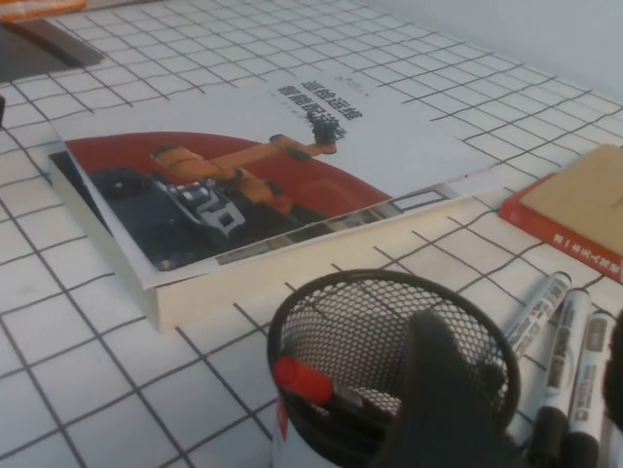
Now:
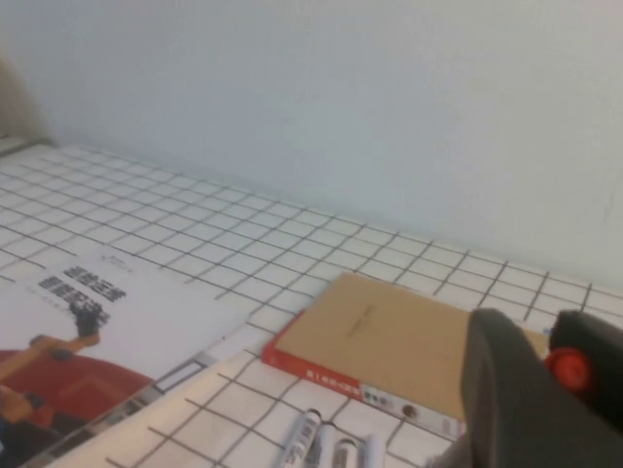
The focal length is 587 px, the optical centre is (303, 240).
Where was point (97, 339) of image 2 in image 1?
[334, 150]
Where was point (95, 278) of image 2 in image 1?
[333, 95]
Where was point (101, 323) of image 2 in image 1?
[338, 136]
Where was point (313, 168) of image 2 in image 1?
[579, 28]
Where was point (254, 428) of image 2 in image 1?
[489, 276]
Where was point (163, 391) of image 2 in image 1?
[401, 210]
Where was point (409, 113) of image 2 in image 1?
out of view
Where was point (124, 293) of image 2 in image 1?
[360, 115]
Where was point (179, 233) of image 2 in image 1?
[409, 78]
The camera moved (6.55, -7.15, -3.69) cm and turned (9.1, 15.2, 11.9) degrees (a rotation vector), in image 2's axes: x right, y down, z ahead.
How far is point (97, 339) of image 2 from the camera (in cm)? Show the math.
In image 1: (334, 150)
Lens distortion: small
With the camera's turn undone = (334, 150) rotated by (-9.1, -15.2, -11.9) degrees = (168, 255)
Parallax in y = 255 - 339 = -84 px
Pixels from centre = 255 - 240 = 15 px
Depth = (focal length * move down - pixels from centre * move ahead) / parallax = (587 * (-7.15) - 15 * (-3.69)) / (-84) = (-4197.05 - (-55.35)) / (-84) = -4141.7 / (-84) = 49.3 cm
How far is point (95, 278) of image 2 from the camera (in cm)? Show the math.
In image 1: (333, 95)
Lens distortion: small
With the camera's turn undone = (333, 95) rotated by (-9.1, -15.2, -11.9) degrees = (156, 201)
Parallax in y = 201 - 278 = -77 px
Pixels from centre = 201 - 240 = -39 px
Depth = (focal length * move down - pixels from centre * move ahead) / parallax = (587 * (-7.15) - (-39) * (-3.69)) / (-77) = (-4197.05 - 143.91) / (-77) = -4340.96 / (-77) = 56.4 cm
